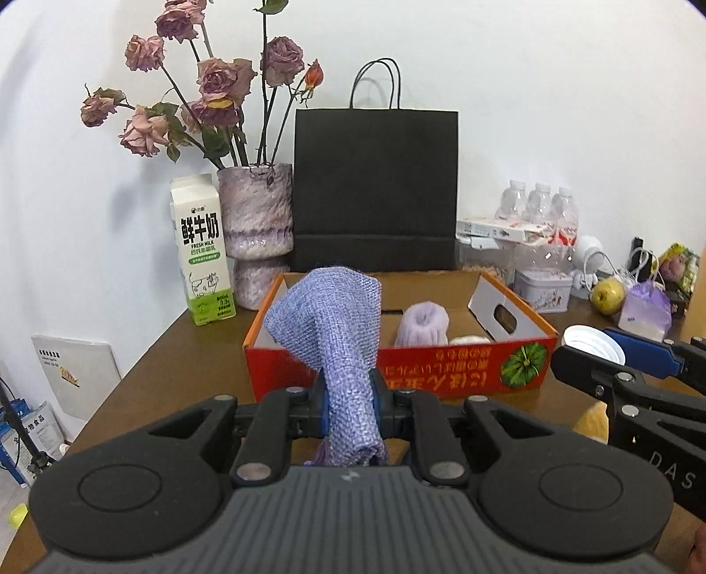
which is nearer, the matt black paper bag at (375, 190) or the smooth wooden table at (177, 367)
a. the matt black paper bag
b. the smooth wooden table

b. the smooth wooden table

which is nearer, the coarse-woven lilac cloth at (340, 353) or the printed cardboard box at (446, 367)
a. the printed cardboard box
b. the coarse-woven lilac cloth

b. the coarse-woven lilac cloth

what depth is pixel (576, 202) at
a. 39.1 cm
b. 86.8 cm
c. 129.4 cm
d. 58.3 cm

d. 58.3 cm

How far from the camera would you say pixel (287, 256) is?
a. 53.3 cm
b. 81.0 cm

a. 53.3 cm

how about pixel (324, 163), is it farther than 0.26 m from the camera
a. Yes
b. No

a. Yes

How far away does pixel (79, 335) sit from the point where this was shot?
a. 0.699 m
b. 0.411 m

a. 0.699 m

